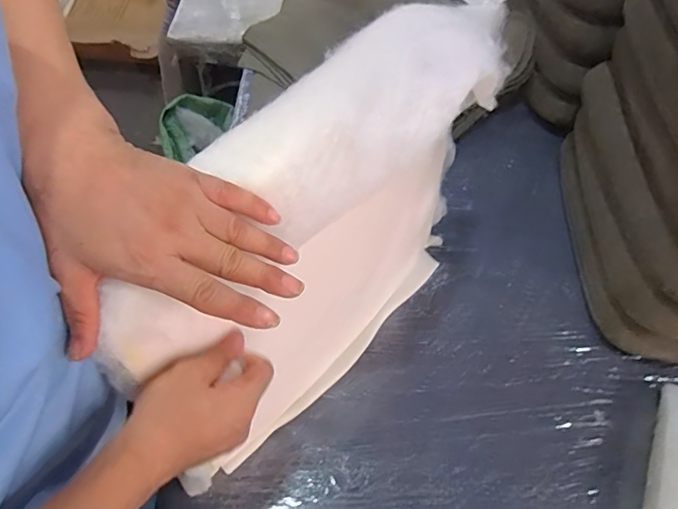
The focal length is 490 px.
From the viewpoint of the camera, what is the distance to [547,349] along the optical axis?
72.7 centimetres

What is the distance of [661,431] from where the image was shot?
2.117 feet

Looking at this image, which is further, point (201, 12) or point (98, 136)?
point (201, 12)

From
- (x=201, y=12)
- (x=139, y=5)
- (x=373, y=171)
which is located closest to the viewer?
(x=373, y=171)

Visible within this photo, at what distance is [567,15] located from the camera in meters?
0.90

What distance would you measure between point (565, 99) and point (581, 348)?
1.532 feet

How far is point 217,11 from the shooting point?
1.21 m

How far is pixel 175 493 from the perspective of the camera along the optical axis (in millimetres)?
585

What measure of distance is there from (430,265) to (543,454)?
30.4 centimetres

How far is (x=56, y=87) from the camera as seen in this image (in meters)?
0.29

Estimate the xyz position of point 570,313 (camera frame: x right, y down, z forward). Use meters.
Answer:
(0.345, 0.090, 0.757)

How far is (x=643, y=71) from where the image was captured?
0.70 meters

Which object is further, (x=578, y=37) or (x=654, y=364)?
(x=578, y=37)

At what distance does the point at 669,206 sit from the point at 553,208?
0.827 ft

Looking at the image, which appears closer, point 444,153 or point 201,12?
point 444,153

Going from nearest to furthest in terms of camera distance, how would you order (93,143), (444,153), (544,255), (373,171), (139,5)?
1. (93,143)
2. (373,171)
3. (444,153)
4. (544,255)
5. (139,5)

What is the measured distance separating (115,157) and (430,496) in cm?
53.1

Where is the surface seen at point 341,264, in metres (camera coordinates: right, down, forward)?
(0.000, 0.013, 0.592)

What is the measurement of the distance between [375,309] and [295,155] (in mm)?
399

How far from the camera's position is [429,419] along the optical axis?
655mm

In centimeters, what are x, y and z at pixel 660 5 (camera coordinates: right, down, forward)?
(41.2, -32.1, 67.2)

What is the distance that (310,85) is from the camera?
0.41 metres

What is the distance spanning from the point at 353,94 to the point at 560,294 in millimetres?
542
